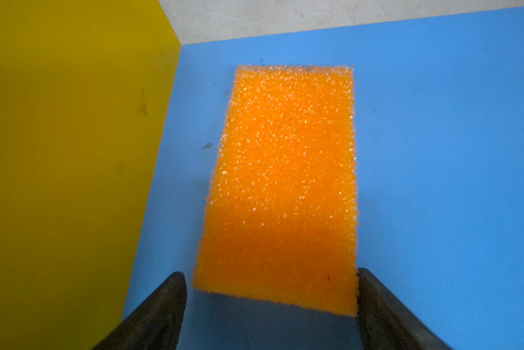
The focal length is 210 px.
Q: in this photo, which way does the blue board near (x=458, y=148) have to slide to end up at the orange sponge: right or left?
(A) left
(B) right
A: A
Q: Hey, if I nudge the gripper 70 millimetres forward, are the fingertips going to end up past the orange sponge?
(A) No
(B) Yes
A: B
